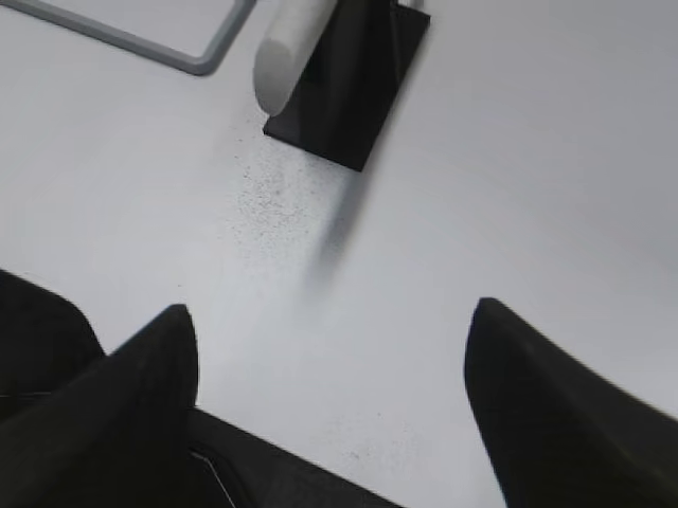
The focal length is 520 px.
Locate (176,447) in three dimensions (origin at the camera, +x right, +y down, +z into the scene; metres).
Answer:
(-0.033, 0.043, 0.106)

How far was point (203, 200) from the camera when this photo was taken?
0.358 meters

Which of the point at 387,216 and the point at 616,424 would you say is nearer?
the point at 616,424

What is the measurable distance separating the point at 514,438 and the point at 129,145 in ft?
1.127

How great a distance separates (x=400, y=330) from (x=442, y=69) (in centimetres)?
21.2

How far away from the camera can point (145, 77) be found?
392mm

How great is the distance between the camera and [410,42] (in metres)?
0.415

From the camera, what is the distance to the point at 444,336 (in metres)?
0.332

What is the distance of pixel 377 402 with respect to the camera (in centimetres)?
31.4

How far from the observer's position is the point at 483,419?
0.113 meters

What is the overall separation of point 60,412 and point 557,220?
352mm

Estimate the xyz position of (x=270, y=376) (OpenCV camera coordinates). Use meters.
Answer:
(-0.043, 0.086, 0.316)

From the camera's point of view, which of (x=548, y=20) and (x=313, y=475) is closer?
(x=313, y=475)

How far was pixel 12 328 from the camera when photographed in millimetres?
315

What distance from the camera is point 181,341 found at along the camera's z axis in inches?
4.22

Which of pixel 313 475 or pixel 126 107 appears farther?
pixel 126 107

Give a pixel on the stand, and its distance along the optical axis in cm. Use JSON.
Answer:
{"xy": [356, 90], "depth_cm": 38.1}

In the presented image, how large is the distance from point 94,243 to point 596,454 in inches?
13.23
